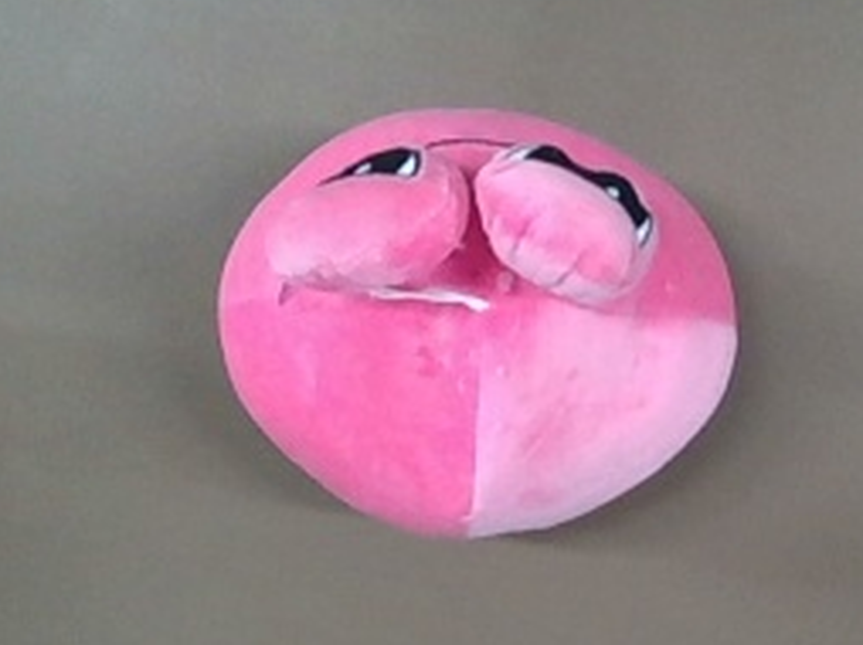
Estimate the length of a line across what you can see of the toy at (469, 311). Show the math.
Physical size ≈ 16.8 cm
Edges: (312, 154), (641, 483)
Size in the image = sqrt((641 - 312)^2 + (483 - 154)^2) = 465 px
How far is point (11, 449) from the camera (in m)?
0.56
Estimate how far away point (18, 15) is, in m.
0.54
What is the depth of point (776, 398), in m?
0.56
